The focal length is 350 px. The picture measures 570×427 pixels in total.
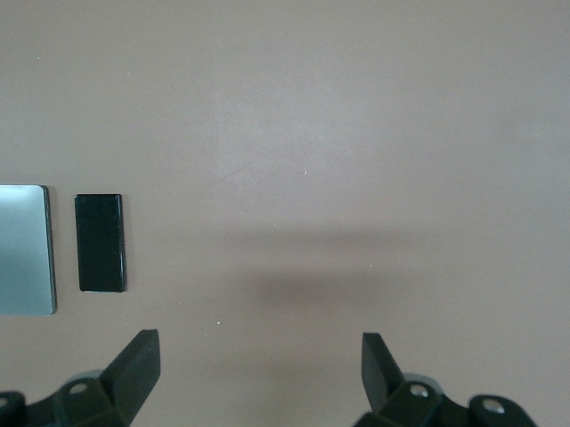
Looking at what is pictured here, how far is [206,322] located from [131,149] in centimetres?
29.9

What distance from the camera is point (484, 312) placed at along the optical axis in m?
0.540

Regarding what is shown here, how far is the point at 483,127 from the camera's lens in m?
0.512

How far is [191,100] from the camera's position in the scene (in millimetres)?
522

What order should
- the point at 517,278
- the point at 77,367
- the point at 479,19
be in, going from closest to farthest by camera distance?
1. the point at 479,19
2. the point at 517,278
3. the point at 77,367

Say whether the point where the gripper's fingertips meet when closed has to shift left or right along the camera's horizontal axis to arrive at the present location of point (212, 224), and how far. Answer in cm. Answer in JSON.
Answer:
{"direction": "left", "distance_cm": 10.6}

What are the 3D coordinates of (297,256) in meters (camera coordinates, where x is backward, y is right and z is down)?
(-0.541, 0.015, 0.065)

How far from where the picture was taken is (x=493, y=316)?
540 mm

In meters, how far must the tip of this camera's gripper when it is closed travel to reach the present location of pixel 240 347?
0.430

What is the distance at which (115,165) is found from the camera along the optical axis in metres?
0.536

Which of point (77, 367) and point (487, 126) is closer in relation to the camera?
point (487, 126)

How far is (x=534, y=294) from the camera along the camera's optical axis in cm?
53.4

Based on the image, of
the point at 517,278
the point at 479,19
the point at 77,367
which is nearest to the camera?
the point at 479,19

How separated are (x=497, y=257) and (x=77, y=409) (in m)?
0.580

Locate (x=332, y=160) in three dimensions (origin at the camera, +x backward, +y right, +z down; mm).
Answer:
(-524, 69, -83)

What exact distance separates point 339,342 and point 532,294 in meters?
0.310

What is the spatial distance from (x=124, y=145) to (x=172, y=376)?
0.384m

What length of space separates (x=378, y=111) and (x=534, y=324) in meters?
0.415

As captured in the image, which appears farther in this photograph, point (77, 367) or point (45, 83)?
point (77, 367)

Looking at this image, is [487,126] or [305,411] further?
[305,411]

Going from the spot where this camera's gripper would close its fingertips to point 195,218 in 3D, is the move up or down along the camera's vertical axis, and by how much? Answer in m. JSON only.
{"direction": "up", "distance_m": 0.054}

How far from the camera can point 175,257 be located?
547mm

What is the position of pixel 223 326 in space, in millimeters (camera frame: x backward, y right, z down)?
(-556, -104, 180)

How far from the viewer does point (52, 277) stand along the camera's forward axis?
1.823 ft

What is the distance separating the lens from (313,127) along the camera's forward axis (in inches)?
20.47

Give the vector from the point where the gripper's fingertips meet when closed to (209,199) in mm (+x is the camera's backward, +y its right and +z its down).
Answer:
(-373, -110, -83)

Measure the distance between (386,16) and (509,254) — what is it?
0.406m
